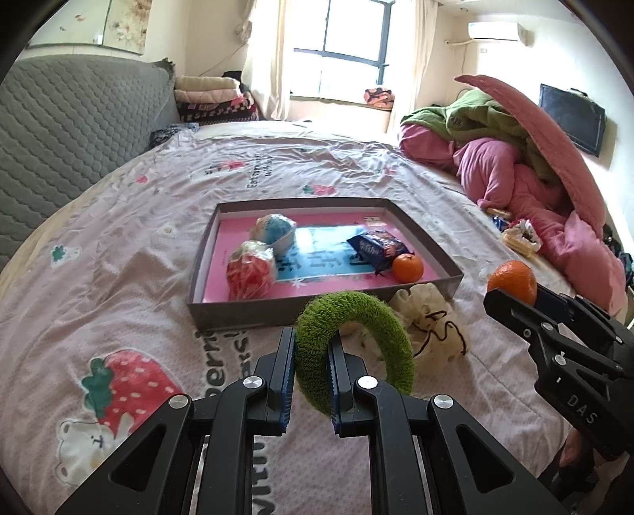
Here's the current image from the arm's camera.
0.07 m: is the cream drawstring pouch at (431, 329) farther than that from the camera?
Yep.
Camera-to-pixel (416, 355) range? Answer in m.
Estimated at 0.172 m.
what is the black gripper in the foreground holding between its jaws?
It's holding a fuzzy green ring.
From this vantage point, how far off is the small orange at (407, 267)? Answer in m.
It's 0.267 m away.
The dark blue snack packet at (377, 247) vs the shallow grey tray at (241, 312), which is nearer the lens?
It's the shallow grey tray.
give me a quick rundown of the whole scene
A black gripper holds a fuzzy green ring over a bed with a strawberry-print sheet. A pink-bottomed tray with a few small items sits on the bed, and a second gripper is at the right with an orange fruit by it. Behind are a quilted grey headboard, folded fabrics, a window and a heap of pink and green bedding.
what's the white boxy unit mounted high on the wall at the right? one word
Airconditioner
